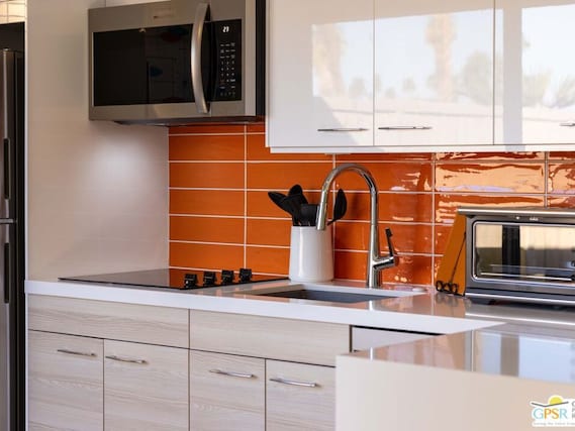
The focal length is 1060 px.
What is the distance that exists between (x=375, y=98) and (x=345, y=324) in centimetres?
75

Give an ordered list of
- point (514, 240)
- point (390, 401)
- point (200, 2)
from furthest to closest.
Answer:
point (200, 2) > point (514, 240) > point (390, 401)

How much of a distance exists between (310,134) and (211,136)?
78 centimetres

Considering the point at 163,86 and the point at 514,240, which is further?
the point at 163,86

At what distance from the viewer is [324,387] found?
9.84ft

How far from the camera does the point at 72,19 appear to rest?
12.7ft

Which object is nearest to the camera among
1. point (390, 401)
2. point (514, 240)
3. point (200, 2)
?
point (390, 401)

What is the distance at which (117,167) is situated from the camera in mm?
4035

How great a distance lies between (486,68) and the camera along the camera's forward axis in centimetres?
305

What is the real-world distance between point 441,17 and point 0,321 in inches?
71.9

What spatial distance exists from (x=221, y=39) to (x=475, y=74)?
928mm

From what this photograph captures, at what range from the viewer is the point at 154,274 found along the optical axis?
13.1 ft

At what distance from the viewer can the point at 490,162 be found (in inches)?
135

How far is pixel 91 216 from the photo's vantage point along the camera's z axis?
3.93 metres

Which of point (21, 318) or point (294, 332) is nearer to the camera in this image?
point (294, 332)

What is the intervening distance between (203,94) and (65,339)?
0.96 meters

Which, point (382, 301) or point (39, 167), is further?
point (39, 167)

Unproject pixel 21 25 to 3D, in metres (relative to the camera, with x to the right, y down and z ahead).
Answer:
(-0.93, -0.67, 3.74)

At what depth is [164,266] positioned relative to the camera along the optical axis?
4248 millimetres

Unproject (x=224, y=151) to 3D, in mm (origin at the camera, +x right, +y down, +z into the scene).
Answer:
(-240, -244, 4077)

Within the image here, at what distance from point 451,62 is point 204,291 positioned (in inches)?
41.6

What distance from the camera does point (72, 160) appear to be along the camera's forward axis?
152 inches

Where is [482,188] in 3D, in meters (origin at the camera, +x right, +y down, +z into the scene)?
(0.63, -0.09, 3.45)
